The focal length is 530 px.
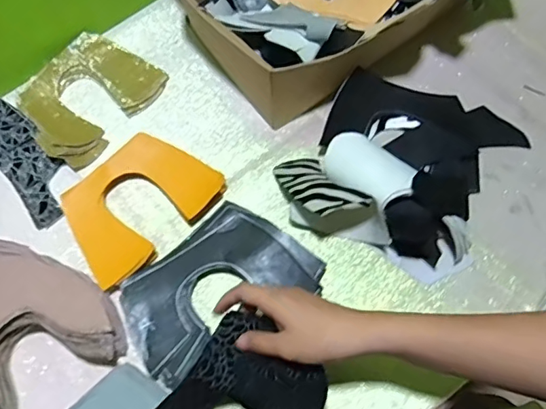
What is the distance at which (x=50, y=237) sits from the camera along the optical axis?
1.907 ft

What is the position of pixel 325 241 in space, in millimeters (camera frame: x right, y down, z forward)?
(57, 39, 567)

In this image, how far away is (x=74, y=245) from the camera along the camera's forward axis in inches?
22.67

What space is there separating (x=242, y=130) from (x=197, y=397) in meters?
0.311

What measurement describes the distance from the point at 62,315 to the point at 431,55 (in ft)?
1.680

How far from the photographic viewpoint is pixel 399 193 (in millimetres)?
536

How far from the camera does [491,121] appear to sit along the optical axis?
60.7 cm

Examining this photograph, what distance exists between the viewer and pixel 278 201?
58.9 cm

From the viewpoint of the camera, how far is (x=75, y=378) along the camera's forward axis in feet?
1.735

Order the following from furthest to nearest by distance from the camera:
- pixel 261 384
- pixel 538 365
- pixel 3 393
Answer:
pixel 3 393, pixel 261 384, pixel 538 365

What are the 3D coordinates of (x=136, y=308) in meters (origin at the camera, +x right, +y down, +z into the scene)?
(-0.138, 0.105, 0.532)

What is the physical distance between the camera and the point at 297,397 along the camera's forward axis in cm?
44.9

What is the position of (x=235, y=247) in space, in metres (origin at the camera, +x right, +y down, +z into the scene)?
(-0.040, 0.045, 0.554)

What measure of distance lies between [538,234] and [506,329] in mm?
209

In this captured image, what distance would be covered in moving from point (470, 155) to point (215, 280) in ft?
1.024

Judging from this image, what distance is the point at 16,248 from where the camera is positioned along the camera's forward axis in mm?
532

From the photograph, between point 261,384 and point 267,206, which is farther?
point 267,206

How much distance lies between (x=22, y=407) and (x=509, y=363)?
449 mm

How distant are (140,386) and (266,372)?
5.09 inches

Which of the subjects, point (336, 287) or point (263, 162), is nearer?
point (336, 287)

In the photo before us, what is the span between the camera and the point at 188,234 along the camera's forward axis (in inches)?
22.67

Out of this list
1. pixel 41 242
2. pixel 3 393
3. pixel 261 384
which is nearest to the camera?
pixel 261 384

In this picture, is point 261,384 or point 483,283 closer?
point 261,384
